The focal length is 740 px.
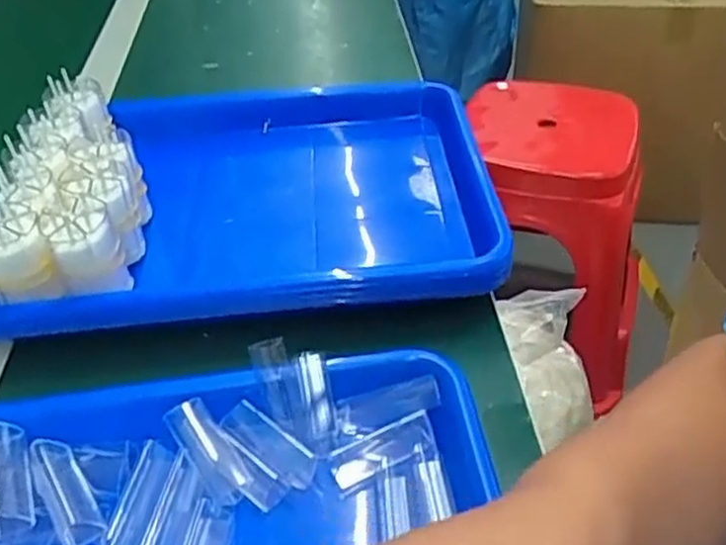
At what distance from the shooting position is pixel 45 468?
0.366 metres

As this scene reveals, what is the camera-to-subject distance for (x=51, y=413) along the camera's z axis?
0.385m

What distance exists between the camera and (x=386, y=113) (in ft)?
2.012

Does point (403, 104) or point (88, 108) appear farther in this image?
point (403, 104)

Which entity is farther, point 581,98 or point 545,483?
point 581,98

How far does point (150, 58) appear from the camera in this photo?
896 millimetres

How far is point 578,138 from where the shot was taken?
1.132 meters

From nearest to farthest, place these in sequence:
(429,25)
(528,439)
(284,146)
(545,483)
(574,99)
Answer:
(545,483) < (528,439) < (284,146) < (574,99) < (429,25)

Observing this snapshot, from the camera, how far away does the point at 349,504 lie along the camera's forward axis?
1.220ft

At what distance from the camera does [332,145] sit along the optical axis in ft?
2.066

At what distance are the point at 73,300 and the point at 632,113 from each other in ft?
3.343

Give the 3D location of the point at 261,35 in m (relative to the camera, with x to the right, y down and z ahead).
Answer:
(-0.115, -0.271, 0.851)

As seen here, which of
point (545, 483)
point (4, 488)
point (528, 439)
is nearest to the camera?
point (545, 483)

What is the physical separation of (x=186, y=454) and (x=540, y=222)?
2.756 ft

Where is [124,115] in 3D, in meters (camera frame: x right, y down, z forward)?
(-0.181, -0.120, 0.578)

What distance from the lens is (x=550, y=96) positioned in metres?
1.219

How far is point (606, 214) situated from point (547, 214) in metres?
0.091

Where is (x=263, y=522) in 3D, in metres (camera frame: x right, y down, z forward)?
(-0.047, 0.120, 0.363)

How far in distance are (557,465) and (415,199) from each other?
356 millimetres

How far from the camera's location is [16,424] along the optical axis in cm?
37.8

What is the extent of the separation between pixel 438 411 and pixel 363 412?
40mm

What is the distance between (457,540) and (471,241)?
0.304 m

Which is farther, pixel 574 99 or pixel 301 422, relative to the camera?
pixel 574 99
